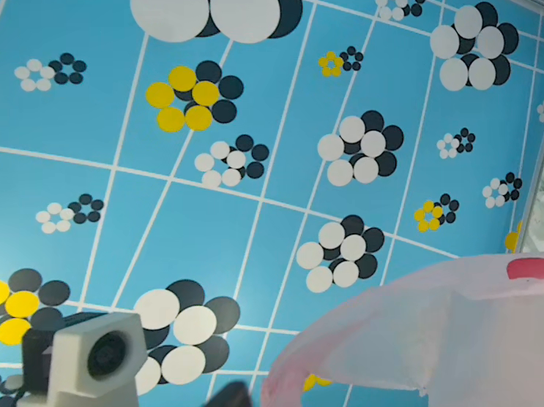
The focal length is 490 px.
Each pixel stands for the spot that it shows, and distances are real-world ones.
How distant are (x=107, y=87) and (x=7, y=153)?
11.0cm

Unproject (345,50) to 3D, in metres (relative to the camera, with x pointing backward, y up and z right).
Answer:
(-0.667, 0.193, 0.094)

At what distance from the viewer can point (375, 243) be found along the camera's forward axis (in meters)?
0.732

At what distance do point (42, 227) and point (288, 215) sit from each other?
255 millimetres

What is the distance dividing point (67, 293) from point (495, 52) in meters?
0.612

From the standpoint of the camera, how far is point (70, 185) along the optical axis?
0.682 m

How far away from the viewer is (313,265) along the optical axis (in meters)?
0.730

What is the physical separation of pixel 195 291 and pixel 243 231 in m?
0.086

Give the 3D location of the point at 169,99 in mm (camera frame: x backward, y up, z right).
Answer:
(-666, 119, -110)

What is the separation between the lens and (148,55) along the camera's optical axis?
653mm

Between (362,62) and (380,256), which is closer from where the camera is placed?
(362,62)

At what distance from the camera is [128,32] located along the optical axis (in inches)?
25.42

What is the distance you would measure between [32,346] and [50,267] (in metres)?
0.398

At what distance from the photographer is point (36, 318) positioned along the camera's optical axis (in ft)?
2.339

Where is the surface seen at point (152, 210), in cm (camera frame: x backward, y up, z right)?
(-69.5, -0.3, -12.6)

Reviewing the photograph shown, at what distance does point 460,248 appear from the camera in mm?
746

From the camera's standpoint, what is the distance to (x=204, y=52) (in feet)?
2.152

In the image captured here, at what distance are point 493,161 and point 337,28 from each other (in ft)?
1.011

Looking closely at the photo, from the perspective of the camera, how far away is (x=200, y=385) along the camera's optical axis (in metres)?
0.751
